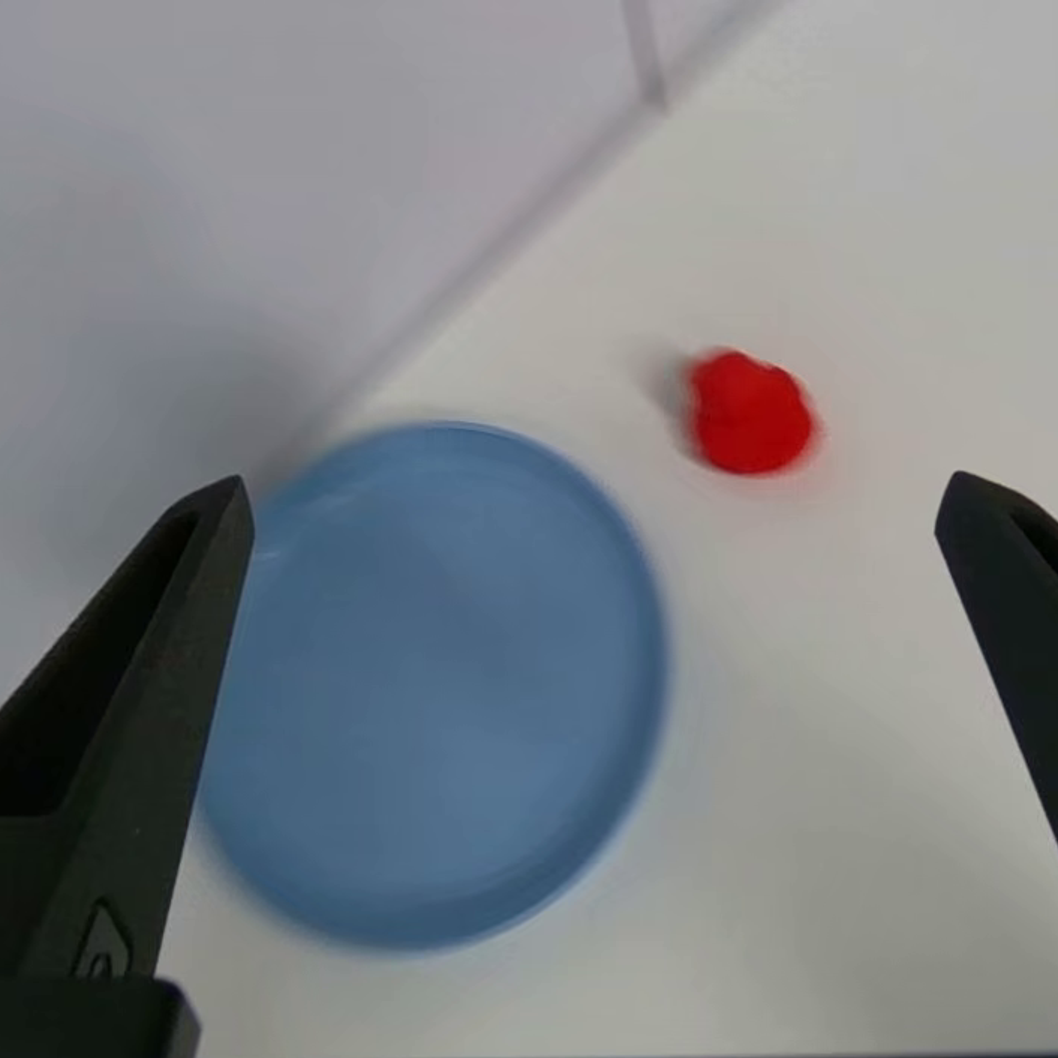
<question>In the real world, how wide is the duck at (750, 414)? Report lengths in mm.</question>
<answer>49 mm.</answer>
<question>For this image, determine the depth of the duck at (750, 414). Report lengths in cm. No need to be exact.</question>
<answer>35 cm.</answer>
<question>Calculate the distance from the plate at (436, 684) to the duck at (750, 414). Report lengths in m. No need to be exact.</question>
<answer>0.16 m.</answer>
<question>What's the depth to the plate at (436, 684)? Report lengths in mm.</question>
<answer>383 mm.</answer>
